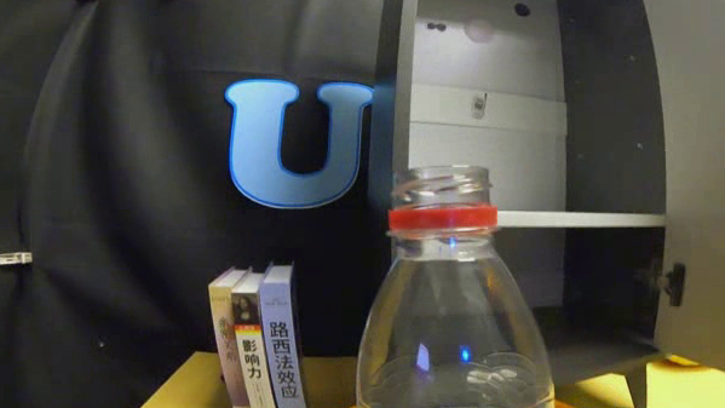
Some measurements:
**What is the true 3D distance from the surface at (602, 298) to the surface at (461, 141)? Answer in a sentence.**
The Euclidean distance from the surface at (602, 298) to the surface at (461, 141) measures 38.3 cm.

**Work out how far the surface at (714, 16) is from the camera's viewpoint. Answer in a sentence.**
The surface at (714, 16) is at a depth of 26.4 cm.

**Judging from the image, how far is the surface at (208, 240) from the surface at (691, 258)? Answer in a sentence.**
The real-world distance between the surface at (208, 240) and the surface at (691, 258) is approximately 84.4 cm.

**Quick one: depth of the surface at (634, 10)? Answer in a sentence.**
The surface at (634, 10) appears at a camera distance of 42.0 cm.

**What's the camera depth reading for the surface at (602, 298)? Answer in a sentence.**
The camera sees the surface at (602, 298) at a depth of 51.1 cm.

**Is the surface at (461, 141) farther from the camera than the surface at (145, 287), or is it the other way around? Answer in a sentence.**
Of the surface at (461, 141) and the surface at (145, 287), the one sitting further away is the surface at (145, 287).

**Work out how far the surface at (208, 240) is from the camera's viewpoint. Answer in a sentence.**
The distance from the camera to the surface at (208, 240) is 77.9 cm.

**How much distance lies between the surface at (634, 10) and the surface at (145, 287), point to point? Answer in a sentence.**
Measured in 3D, the distance from the surface at (634, 10) to the surface at (145, 287) is 111.4 cm.

